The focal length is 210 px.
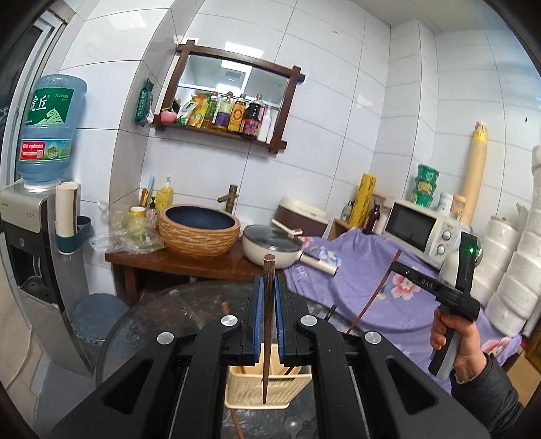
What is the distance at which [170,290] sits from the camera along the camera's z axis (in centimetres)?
59.8

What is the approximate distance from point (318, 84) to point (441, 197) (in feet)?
3.389

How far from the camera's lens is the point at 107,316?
0.612 m

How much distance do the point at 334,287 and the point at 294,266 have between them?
0.212 meters

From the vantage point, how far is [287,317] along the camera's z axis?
82mm

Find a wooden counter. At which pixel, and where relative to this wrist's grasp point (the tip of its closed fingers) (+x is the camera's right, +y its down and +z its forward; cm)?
(189,262), offset (-32.6, 10.8, 66.2)

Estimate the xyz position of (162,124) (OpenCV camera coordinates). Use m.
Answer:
(-0.563, -0.536, 0.878)

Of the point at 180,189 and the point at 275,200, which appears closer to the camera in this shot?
the point at 180,189

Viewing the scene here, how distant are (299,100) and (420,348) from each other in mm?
1430

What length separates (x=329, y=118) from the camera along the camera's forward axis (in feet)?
3.855

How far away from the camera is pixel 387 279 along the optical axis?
0.877 metres

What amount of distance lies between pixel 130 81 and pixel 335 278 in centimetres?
120.0

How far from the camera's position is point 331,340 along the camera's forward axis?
6.3cm

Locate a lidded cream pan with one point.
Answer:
[274, 245]

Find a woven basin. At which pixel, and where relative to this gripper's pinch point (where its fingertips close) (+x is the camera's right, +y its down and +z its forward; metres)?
(200, 230), offset (-0.269, -0.024, 0.636)

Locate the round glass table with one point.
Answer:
(189, 304)

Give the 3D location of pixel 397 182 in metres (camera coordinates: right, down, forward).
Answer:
(0.811, -0.286, 1.127)

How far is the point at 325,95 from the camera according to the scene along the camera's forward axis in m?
1.115

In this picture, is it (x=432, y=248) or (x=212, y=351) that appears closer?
(x=212, y=351)

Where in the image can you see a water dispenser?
[30, 236]

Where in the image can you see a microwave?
[419,233]

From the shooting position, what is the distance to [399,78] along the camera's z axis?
1038 millimetres

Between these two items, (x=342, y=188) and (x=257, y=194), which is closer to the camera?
(x=257, y=194)
